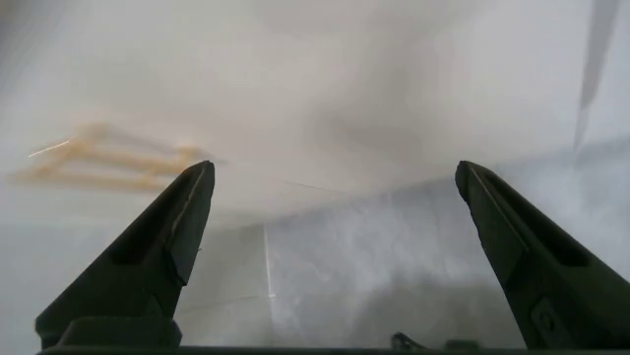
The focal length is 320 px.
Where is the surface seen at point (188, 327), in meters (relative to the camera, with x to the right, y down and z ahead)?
(-0.306, 0.364, 0.781)

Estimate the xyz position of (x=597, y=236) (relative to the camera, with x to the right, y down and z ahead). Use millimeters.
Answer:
(503, 102, 567)

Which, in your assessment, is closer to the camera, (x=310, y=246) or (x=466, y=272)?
(x=466, y=272)

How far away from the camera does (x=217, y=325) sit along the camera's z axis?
0.836 metres

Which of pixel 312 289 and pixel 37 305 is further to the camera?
pixel 312 289

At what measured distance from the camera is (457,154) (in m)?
0.376

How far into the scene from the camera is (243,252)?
944mm

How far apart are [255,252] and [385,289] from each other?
0.397 meters

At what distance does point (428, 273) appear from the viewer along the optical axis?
0.742m

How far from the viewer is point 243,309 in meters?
0.906

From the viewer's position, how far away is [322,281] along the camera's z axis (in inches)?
36.51

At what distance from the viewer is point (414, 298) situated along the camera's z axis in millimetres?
756

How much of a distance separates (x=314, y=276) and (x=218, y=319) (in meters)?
0.286

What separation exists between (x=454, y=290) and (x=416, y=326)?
0.127 metres

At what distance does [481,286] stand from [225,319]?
2.084 ft

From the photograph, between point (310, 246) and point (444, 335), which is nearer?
point (444, 335)

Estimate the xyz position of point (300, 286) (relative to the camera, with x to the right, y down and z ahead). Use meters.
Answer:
(-0.040, 0.326, 0.972)

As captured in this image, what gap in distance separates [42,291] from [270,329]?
22.80 inches

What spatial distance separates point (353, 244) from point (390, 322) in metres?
0.212

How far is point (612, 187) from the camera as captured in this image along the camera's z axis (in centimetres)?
56.2

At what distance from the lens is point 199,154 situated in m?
0.312
